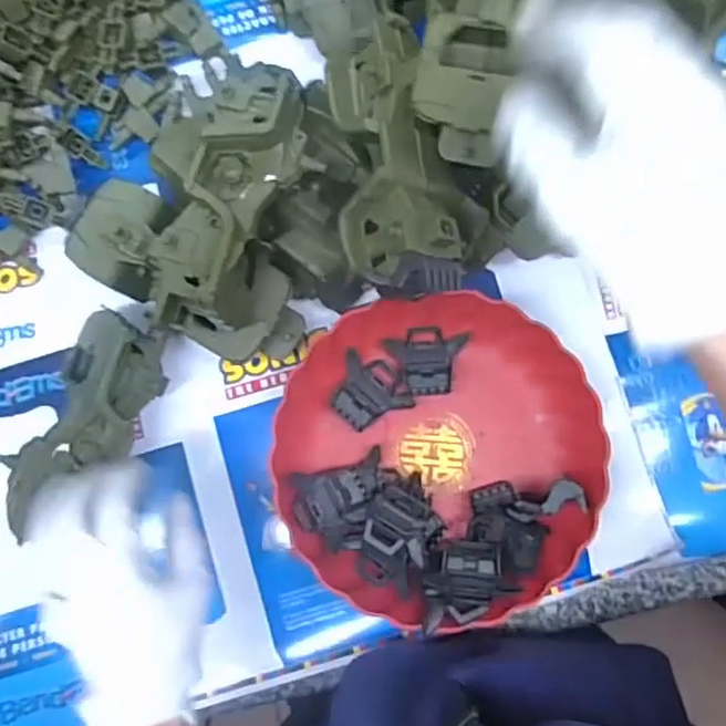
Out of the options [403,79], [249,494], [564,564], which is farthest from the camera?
[249,494]

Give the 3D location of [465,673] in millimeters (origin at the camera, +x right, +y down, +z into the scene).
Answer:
(61, 186, 402)

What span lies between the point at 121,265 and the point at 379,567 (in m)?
0.302

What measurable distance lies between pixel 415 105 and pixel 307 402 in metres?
0.228

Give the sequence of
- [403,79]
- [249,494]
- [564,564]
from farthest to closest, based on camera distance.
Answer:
[249,494]
[564,564]
[403,79]

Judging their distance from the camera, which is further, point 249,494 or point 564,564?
point 249,494

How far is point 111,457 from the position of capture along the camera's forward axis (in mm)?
516

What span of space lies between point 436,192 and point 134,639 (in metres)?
0.332

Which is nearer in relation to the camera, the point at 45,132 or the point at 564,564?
the point at 564,564

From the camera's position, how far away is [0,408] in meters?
0.563

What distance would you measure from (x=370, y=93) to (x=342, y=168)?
6.5cm

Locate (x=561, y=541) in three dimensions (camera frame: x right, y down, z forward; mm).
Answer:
(148, 133, 499)

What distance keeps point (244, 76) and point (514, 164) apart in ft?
0.769

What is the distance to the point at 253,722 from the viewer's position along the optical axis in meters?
0.805

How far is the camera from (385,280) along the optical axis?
447mm

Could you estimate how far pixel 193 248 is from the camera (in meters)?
0.437

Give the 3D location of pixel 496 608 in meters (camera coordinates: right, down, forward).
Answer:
(0.095, 0.174, 0.476)

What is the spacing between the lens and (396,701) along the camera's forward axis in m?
0.405

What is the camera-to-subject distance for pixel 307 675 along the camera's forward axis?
1.727 ft

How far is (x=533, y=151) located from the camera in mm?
305

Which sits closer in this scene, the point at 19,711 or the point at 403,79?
the point at 403,79

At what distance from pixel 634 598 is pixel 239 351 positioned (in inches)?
14.23

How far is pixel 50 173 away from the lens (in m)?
0.564
